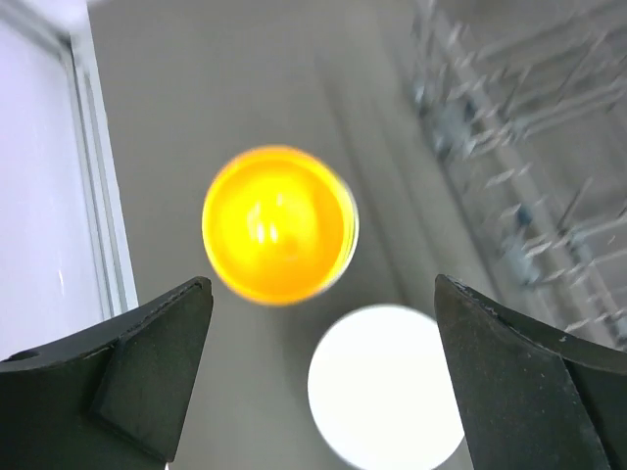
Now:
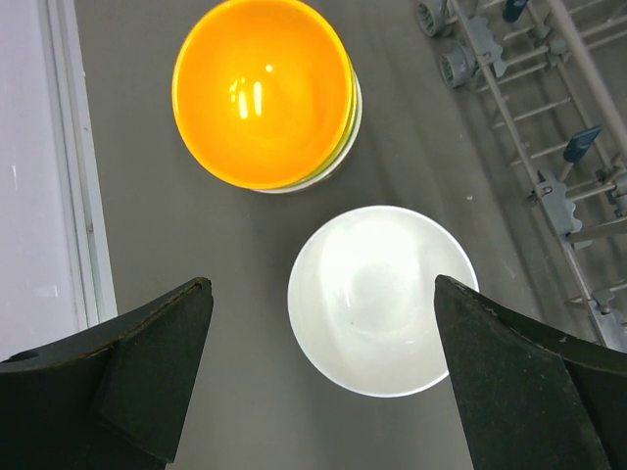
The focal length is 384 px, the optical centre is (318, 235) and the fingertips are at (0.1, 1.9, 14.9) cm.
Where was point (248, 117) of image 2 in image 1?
[264, 243]
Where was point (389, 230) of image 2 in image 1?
[391, 319]
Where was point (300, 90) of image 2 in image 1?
[305, 215]
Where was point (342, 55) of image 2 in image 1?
[337, 194]
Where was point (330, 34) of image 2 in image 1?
[325, 180]
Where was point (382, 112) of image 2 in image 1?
[384, 194]
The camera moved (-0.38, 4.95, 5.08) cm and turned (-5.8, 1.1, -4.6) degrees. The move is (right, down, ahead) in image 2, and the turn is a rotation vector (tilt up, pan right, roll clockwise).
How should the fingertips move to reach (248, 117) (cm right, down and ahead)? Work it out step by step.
Same point in image 1: (264, 243)
Lens distortion: small
With the camera's turn undone = (264, 243) rotated by (5.8, -1.1, 4.6) degrees = (257, 199)
Parallax in y = 199 - 117 = 82 px
Pixels from centre = 199 - 235 = -36 px
Depth = (focal length * move down - pixels from centre * move ahead) / parallax = (384 * 4.95 - (-36) * 5.08) / 82 = (1900.8 - (-182.88)) / 82 = 2083.68 / 82 = 25.4 cm
Right of the camera = (x - centre x) * depth / focal length = (248 - 318) * 25.4 / 384 = -4.6 cm
Down from the camera = (y - centre y) * depth / focal length = (117 - 235) * 25.4 / 384 = -7.8 cm
Offset = (right, down, depth) - fingertips = (-4.6, -7.8, 25.4) - (0.1, 1.9, 14.9) = (-4.7, -9.7, 10.5) cm
Would closing now pinch that exact spot? no
